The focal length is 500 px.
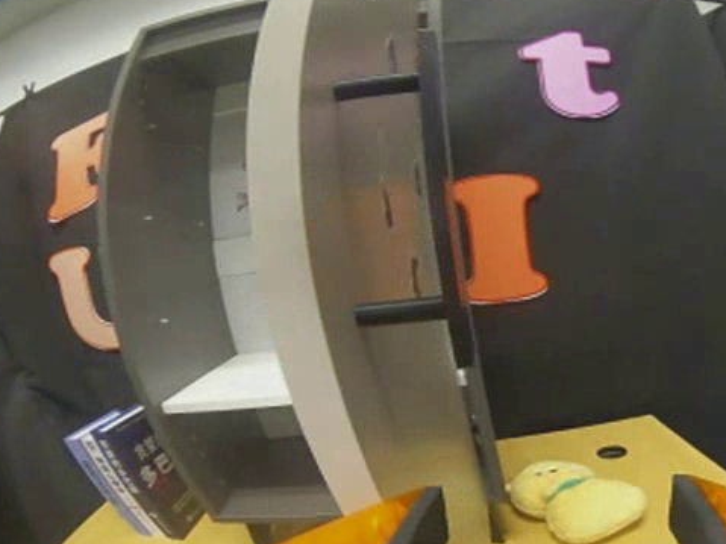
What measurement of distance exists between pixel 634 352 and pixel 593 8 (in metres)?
0.932

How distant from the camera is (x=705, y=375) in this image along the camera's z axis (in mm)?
871

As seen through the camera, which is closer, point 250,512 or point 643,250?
point 250,512

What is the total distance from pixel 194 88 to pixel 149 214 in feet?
0.910

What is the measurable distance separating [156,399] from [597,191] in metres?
0.896

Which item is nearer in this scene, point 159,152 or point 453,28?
point 159,152

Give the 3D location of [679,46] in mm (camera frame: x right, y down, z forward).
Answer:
(658, -640, 873)

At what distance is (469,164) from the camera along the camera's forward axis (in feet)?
3.220

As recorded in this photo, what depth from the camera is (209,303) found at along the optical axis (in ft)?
2.531

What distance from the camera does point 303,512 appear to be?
2.095 feet

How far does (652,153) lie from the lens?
897mm

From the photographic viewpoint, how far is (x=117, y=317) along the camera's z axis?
0.535m

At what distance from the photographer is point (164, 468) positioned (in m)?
0.742

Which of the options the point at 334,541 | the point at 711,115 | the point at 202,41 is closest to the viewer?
the point at 334,541

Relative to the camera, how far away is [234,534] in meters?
0.728

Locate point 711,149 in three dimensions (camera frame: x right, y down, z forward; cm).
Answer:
(72.6, -34.1, 86.4)

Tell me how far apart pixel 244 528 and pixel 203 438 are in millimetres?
254

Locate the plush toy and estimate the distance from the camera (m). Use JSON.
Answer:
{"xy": [581, 502], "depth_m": 0.553}
